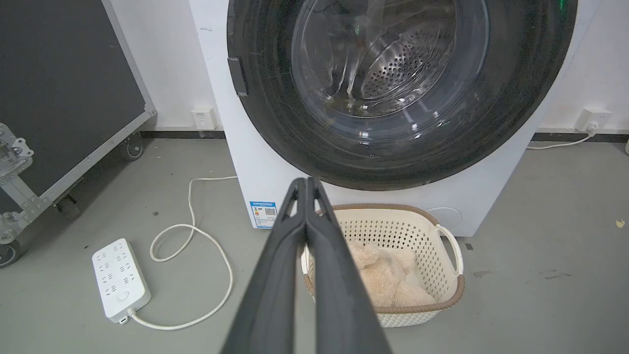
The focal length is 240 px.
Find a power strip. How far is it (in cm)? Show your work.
Pixel: (125, 294)
Edges: (99, 290), (141, 273)
Size in pixels = √((141 - 99)² + (290 - 273)²) = 45 px
Physical size ≈ 10.5 cm
Depth = focal length · physical size / size in pixels = 240 · 10.5 / 45 = 56.0 cm
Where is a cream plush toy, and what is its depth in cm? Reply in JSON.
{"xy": [385, 264], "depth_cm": 50.0}
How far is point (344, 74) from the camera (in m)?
0.441
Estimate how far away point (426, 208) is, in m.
0.578
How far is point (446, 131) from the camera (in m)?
0.424
